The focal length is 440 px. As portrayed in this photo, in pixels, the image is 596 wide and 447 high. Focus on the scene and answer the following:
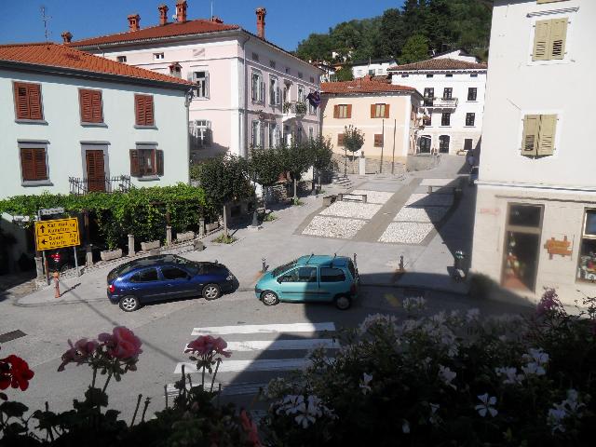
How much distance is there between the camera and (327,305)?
47.9 ft

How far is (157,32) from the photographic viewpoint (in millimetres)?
31922

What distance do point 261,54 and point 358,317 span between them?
76.7 ft

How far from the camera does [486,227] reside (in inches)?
600

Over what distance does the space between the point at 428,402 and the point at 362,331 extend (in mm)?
963

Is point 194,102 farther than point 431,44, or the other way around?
point 431,44

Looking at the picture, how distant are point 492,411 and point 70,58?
2484cm

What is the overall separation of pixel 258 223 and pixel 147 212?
6.28 meters

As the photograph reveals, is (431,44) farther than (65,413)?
Yes

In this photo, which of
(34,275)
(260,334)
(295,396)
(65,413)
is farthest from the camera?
(34,275)

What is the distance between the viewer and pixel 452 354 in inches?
145

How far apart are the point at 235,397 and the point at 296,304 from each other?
5746 millimetres

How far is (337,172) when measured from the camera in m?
41.6

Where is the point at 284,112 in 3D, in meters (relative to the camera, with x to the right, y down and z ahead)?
(-1.07, -8.79, 35.03)

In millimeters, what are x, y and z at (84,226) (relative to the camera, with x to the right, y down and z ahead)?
(-9636, 147, 19984)

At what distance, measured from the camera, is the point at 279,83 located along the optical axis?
34156 mm

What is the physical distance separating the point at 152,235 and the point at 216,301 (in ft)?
24.3

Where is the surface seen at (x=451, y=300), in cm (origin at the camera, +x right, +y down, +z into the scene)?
(517, 259, 1496)

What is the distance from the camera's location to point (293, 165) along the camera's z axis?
27688 mm

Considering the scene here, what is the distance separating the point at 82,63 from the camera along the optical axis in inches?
861

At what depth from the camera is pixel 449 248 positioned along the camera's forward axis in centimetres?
2034

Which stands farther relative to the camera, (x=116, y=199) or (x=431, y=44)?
(x=431, y=44)

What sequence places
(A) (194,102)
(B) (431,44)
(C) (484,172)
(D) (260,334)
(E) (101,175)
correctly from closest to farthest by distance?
(D) (260,334) → (C) (484,172) → (E) (101,175) → (A) (194,102) → (B) (431,44)
